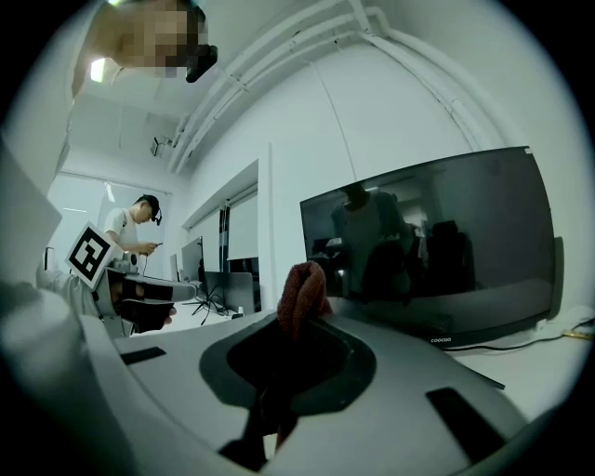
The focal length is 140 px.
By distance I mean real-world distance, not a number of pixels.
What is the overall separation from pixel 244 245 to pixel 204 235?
91.2 centimetres

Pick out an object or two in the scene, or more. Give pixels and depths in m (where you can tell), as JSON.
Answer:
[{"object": "cloth", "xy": [304, 290], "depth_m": 0.094}, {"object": "monitor", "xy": [437, 241]}]

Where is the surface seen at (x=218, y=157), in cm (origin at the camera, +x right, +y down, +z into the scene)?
(-92.2, -100.5, 145.2)

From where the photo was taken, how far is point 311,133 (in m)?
0.685

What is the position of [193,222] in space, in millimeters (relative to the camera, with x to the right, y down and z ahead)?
(-1619, -279, 1976)

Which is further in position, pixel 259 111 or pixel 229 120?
pixel 229 120

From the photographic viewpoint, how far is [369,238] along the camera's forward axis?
27.3 cm

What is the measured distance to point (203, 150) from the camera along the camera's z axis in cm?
201.5

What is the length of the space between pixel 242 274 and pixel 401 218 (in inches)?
28.88

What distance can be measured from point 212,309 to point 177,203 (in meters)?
2.332

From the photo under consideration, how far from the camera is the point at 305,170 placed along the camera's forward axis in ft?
2.257

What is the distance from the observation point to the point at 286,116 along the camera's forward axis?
2.718ft

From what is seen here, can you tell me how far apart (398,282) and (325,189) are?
0.494 m

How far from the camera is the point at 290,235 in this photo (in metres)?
0.702

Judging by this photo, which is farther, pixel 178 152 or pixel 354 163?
pixel 178 152

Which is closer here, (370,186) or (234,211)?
(370,186)

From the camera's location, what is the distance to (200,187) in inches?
67.66

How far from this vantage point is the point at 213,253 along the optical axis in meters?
1.504
